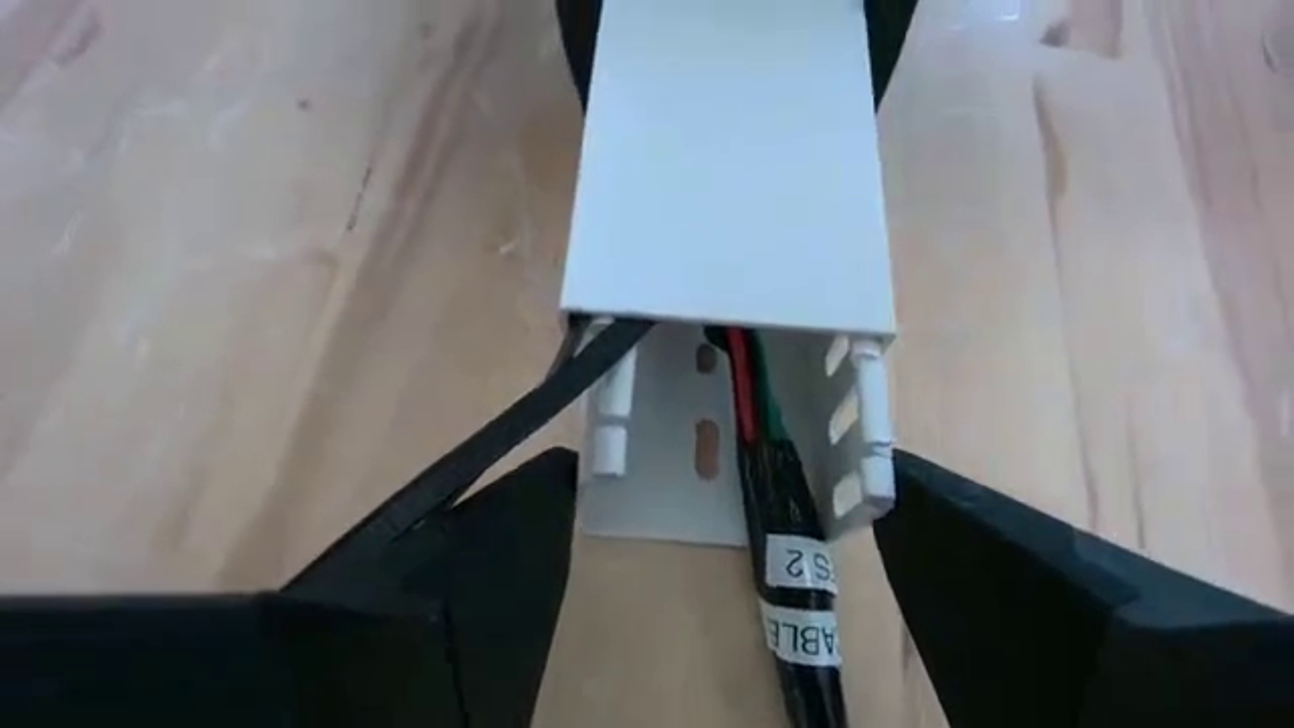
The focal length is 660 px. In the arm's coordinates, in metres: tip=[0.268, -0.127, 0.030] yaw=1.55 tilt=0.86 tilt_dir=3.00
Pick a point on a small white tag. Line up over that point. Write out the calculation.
Small white tag: at (797, 567)
Spot straight below the gripper: (672, 551)
Error right in the image ~ 0.020 m
Error up in the image ~ -0.009 m
Image right, in the arm's axes = (cos(yaw), sin(yaw)) = (cos(1.55), sin(1.55)) = (0.021, 1.000)
Image up, in the arm's axes = (-sin(yaw), cos(yaw)) = (-1.000, 0.021)
Move = error right * image right + error up * image up = 0.020 * (0.021, 1.000) + (-0.009) * (-1.000, 0.021) = (0.009, 0.020) m
Goal = tip + move = (0.268, -0.127) + (0.009, 0.020) = (0.277, -0.107) m
Distance to move = sqrt(0.009**2 + 0.020**2) = 0.022 m
Lined up before moving (within 0.02 m)? 0.022 >= 0.02, so no
